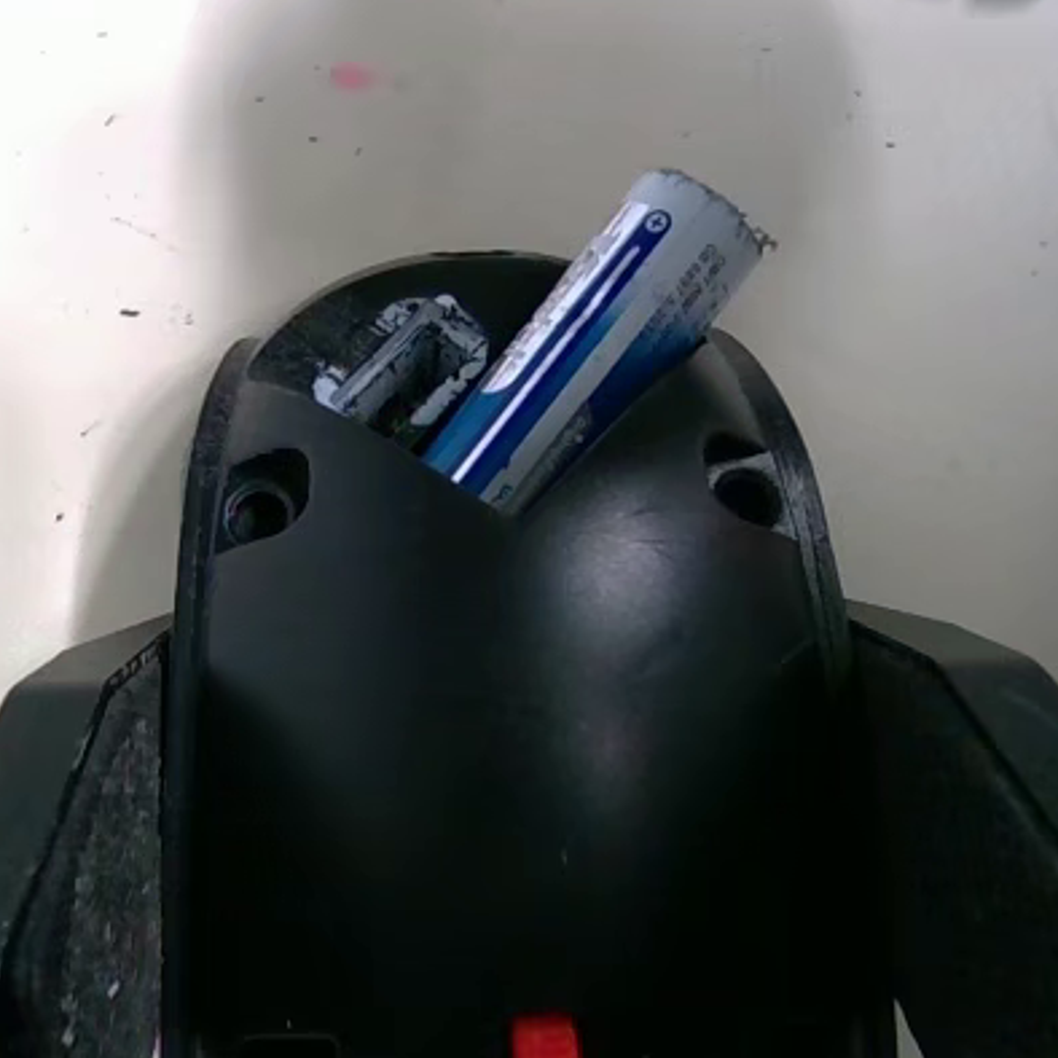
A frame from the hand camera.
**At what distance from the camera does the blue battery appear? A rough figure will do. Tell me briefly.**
About 10 cm.

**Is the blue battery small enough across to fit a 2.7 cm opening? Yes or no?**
yes

